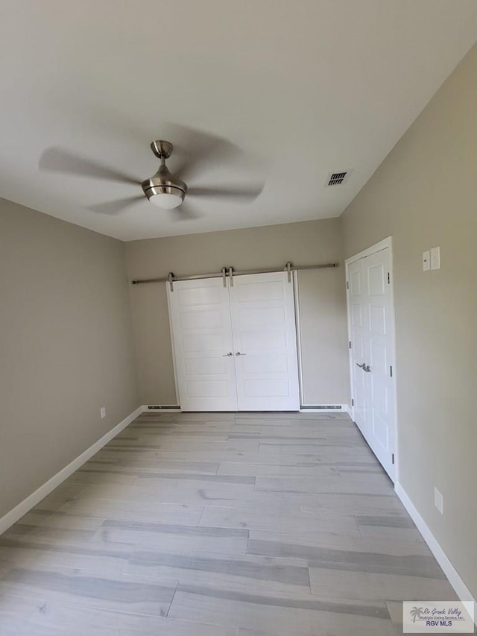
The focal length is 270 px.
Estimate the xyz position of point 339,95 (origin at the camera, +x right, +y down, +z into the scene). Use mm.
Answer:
(501, -1103, 1323)

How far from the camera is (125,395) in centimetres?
370

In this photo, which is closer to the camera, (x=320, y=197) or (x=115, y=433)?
(x=320, y=197)

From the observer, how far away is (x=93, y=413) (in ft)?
10.1

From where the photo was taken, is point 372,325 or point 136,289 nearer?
point 372,325

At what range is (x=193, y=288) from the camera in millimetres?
3775

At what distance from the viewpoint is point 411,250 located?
1708mm

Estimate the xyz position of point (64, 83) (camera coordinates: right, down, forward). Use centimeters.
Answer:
(-76, -102, 116)

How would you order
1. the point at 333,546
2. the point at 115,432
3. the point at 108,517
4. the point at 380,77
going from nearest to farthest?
1. the point at 380,77
2. the point at 333,546
3. the point at 108,517
4. the point at 115,432

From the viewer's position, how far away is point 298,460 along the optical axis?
263 centimetres

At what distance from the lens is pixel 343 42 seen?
104 cm

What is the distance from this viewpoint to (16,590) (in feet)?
5.16

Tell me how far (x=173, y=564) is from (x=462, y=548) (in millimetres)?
1624

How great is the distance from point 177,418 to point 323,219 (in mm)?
3361

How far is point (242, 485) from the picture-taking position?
2344mm

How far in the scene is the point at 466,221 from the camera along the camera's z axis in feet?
3.98

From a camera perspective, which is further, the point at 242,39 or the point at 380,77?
the point at 380,77

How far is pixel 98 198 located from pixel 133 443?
268 centimetres

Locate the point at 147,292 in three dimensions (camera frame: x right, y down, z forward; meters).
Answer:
(-1.34, -0.37, 3.92)

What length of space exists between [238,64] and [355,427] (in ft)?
11.2

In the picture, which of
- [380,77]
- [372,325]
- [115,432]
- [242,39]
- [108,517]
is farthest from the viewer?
[115,432]

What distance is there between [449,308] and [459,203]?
0.50m

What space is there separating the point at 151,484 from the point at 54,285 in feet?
6.97
